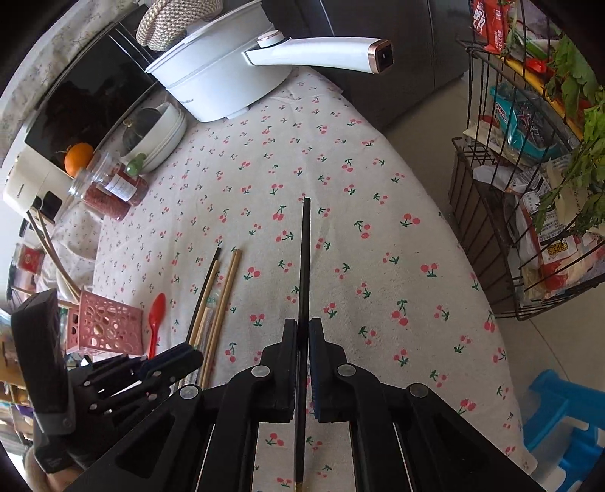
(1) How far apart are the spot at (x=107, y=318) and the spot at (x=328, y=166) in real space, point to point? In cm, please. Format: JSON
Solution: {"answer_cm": 31.5}
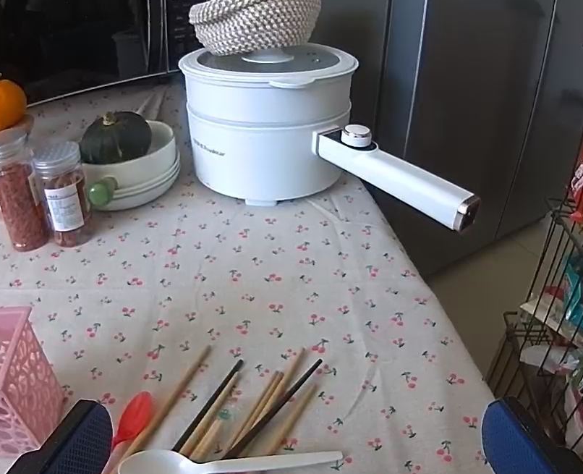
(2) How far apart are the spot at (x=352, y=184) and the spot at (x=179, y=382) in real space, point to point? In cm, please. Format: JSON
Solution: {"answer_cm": 39.8}
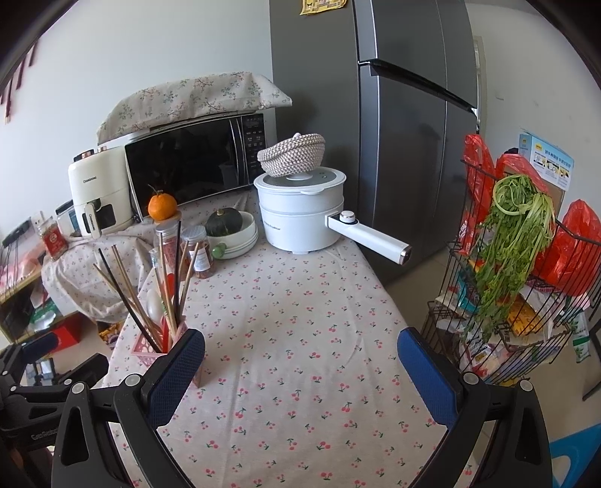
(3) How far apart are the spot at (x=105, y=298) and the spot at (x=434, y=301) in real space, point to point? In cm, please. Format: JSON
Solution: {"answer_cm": 104.8}
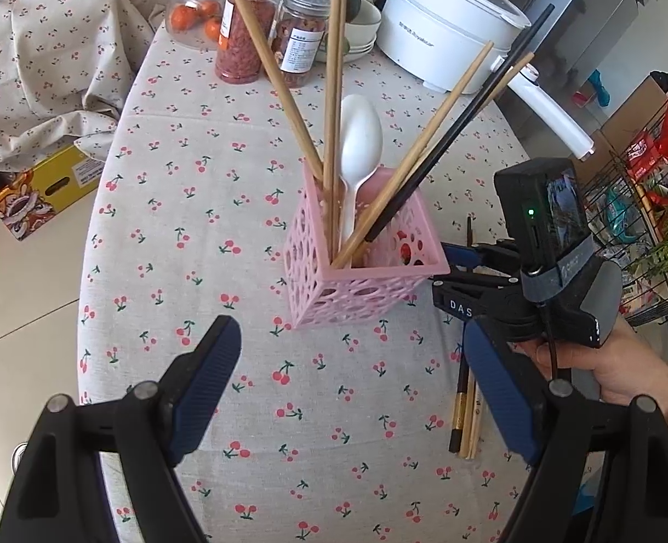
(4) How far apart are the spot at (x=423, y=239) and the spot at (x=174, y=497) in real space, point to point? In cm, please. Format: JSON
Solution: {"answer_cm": 18.4}
